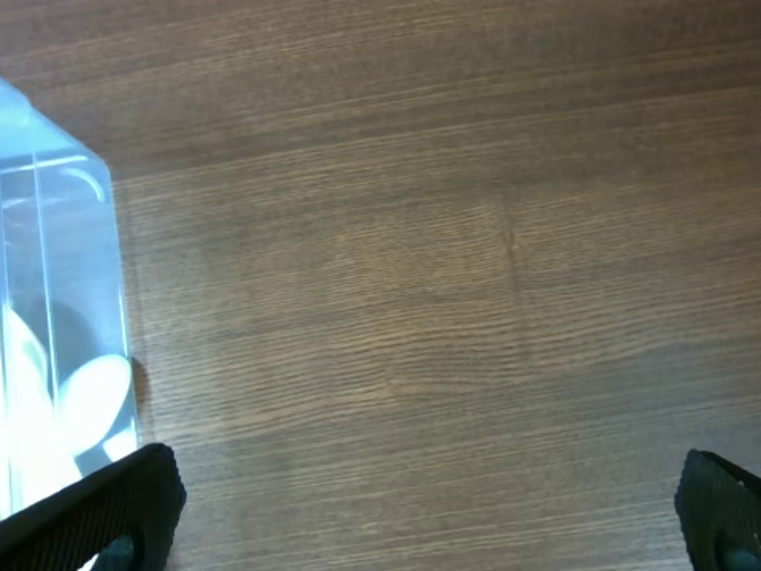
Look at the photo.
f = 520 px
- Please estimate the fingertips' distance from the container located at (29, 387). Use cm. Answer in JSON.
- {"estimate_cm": 24.1}
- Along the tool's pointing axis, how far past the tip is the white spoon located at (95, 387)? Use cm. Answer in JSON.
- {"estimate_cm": 13.6}
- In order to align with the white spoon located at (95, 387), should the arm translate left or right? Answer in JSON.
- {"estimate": "left"}
